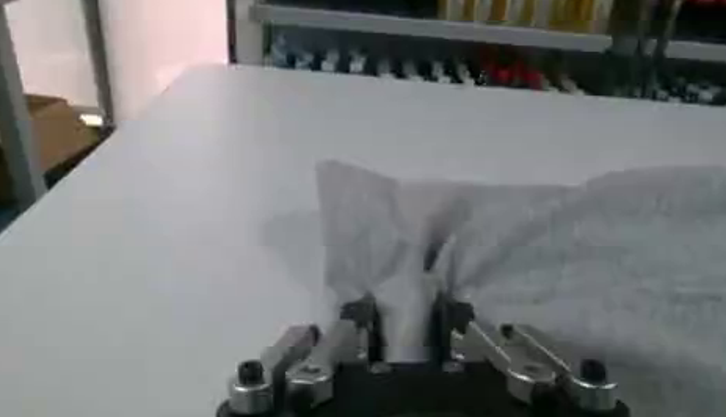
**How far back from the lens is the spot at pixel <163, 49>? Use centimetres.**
190.1

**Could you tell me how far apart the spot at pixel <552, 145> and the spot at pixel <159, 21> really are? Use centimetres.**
178.8

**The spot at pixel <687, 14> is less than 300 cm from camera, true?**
yep

